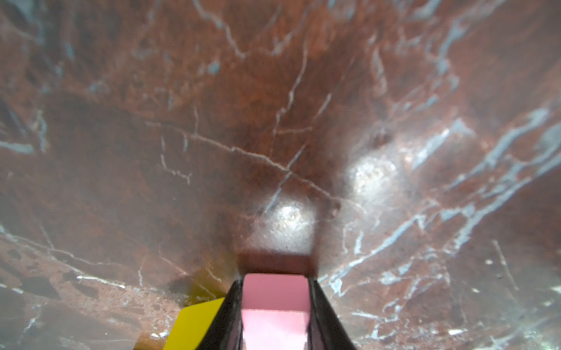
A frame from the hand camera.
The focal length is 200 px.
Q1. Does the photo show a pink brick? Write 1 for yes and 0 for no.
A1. 1

